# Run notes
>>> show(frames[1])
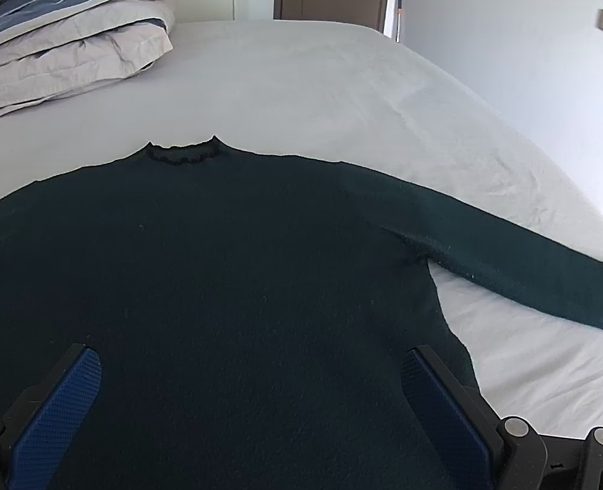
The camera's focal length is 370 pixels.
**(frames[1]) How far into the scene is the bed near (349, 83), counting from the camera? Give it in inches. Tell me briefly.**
Estimated at 30.9 in.

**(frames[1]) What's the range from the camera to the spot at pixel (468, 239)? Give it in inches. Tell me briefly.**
That's 17.1 in.

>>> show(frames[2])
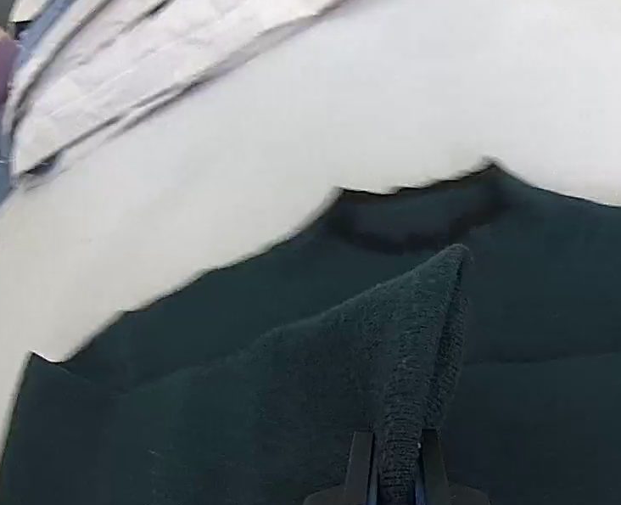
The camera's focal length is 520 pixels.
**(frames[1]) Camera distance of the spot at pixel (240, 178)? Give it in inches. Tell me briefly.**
Roughly 19.0 in from the viewpoint.

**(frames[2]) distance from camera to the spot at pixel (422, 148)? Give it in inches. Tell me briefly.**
Maybe 13.6 in.

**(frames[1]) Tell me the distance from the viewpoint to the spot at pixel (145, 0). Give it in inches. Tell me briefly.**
I'd estimate 31.4 in.

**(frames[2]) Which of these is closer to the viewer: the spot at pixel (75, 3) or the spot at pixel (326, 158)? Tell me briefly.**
It looks like the spot at pixel (326, 158) is nearer.

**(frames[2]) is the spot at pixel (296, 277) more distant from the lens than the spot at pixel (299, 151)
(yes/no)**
no

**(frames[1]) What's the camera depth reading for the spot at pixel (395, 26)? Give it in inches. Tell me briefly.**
Roughly 96.0 in.

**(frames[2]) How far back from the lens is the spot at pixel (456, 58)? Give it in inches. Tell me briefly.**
Roughly 15.9 in from the viewpoint.

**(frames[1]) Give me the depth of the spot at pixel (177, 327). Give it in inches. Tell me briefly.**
12.1 in, roughly.

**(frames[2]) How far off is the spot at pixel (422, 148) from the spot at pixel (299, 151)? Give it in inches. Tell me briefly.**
I'd say 4.4 in.

